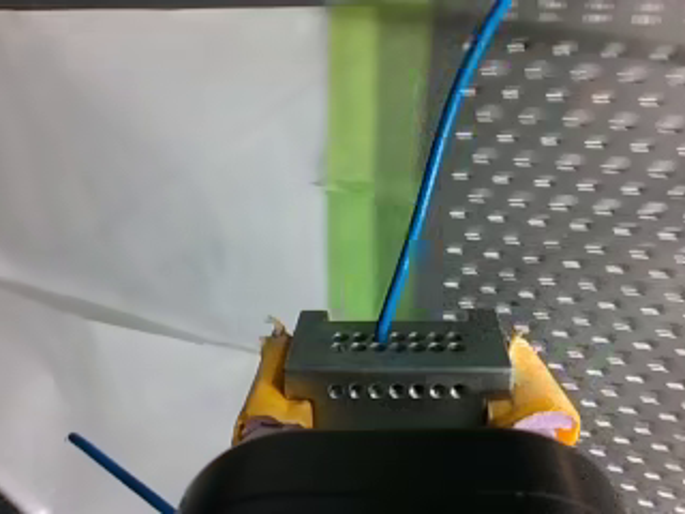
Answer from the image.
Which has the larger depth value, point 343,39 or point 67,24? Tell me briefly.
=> My answer is point 67,24.
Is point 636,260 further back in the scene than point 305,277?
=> Nope.
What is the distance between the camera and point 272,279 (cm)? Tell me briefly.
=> Close to 38.3 centimeters.
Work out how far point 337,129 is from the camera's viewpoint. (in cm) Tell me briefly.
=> About 33.3 centimeters.
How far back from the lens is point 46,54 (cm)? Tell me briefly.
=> That's 38.2 centimeters.
